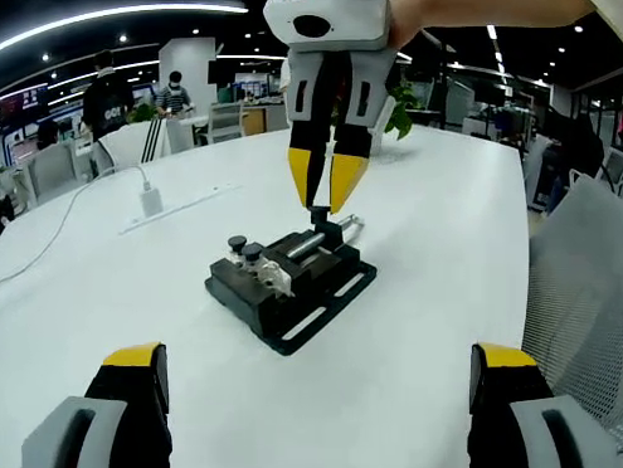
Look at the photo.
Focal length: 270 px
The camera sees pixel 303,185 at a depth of 0.203m.
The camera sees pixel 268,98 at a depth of 5.605m.
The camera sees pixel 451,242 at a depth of 0.359m.
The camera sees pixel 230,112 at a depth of 3.091m.
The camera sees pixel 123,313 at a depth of 0.235m.
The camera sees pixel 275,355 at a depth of 0.207m.
